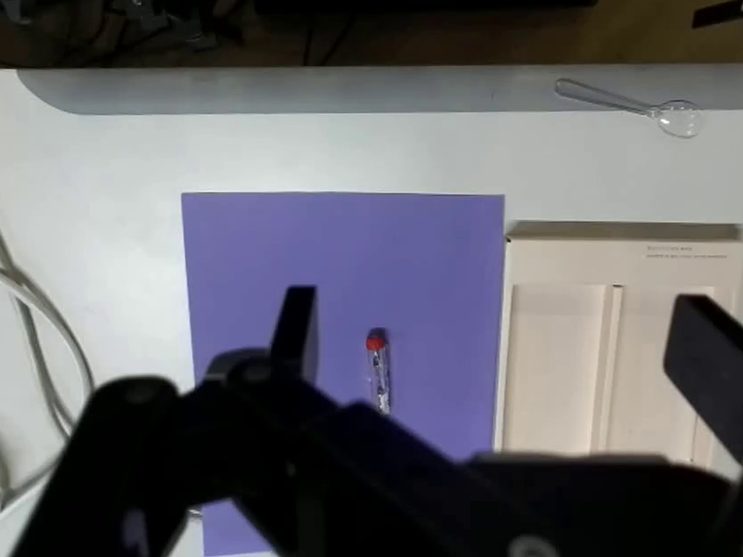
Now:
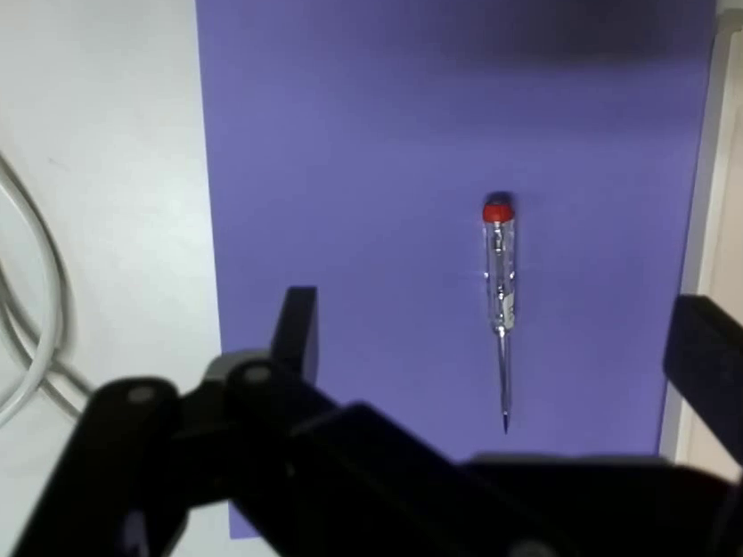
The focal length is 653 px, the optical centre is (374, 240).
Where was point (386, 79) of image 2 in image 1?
[304, 261]
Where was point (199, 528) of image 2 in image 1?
[182, 550]
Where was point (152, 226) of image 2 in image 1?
[153, 350]
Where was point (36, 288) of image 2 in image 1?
[74, 390]
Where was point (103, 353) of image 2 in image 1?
hidden
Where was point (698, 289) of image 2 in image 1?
[503, 389]
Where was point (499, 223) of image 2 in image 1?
[376, 349]
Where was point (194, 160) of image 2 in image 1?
[181, 309]
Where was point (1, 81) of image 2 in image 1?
[55, 260]
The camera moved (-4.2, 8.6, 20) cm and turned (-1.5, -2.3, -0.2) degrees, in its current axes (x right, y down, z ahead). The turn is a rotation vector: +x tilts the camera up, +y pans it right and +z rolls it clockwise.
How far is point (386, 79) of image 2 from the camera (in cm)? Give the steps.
Same point in image 1: (304, 261)
Lens distortion: small
With the camera's turn undone = (304, 261) rotated by (1.5, 2.3, 0.2) degrees = (330, 244)
Shift in y = 244 − 79 = 165 px
Pixels from centre = 244 − 240 = 4 px
Depth = (focal length × move down − pixels from centre × move ahead) / shift = (653 × 8.6 − 4 × 20) / 165 = (5615.8 − 80) / 165 = 5535.8 / 165 = 33.6 cm
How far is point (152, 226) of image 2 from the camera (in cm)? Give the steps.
Same point in image 1: (153, 350)
Lens distortion: small
With the camera's turn undone = (153, 350) rotated by (1.5, 2.3, 0.2) degrees = (182, 331)
Shift in y = 331 − 226 = 105 px
Pixels from centre = 331 − 240 = 91 px
Depth = (focal length × move down − pixels from centre × move ahead) / shift = (653 × 8.6 − 91 × 20) / 105 = (5615.8 − 1820) / 105 = 3795.8 / 105 = 36.2 cm
